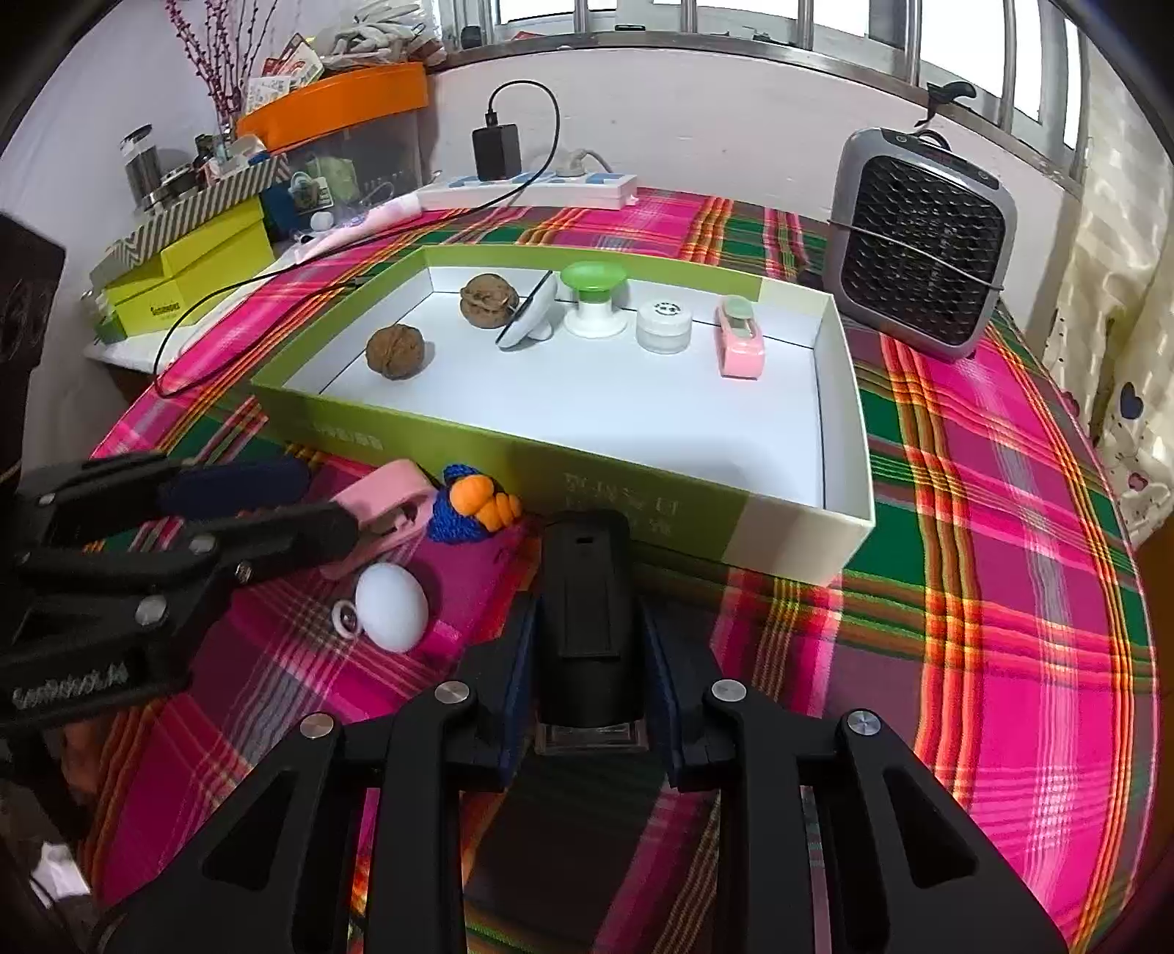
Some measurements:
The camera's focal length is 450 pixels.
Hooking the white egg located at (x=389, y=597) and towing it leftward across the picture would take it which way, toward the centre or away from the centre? away from the centre
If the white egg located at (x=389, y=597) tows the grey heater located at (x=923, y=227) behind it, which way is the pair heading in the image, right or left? left
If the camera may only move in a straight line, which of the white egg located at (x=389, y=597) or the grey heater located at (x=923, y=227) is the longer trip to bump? the grey heater
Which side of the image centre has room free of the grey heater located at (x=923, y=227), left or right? left
